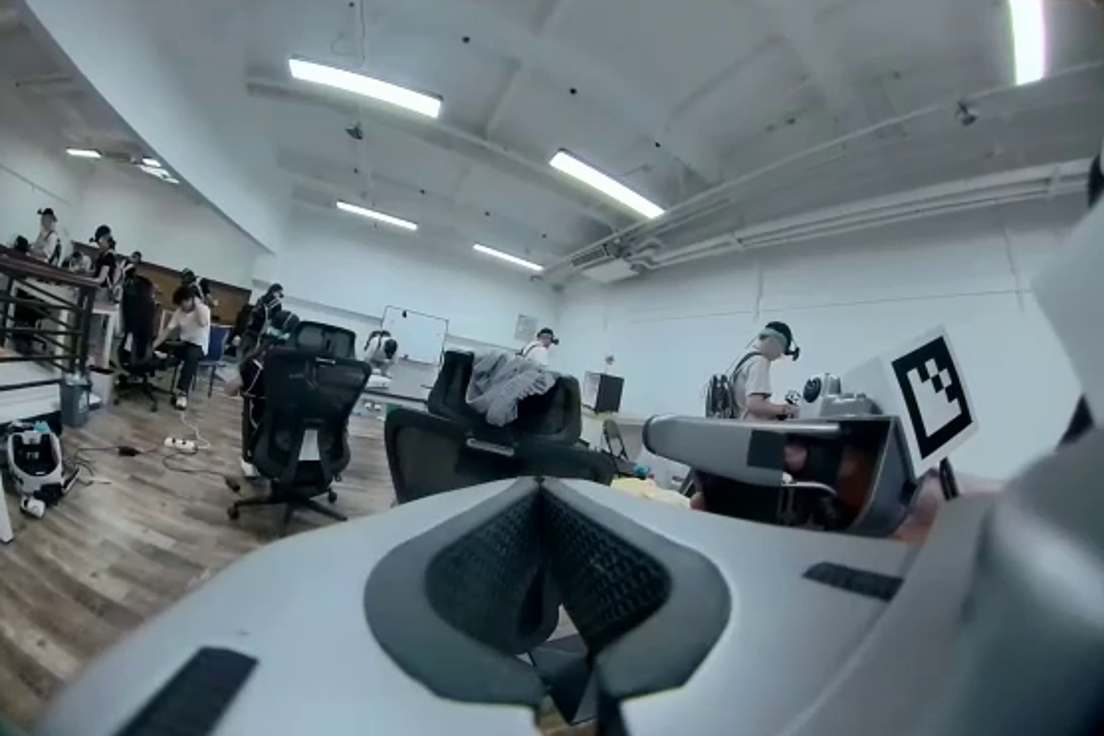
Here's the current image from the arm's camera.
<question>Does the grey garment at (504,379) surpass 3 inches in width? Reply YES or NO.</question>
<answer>YES</answer>
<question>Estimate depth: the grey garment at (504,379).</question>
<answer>19.4 inches</answer>
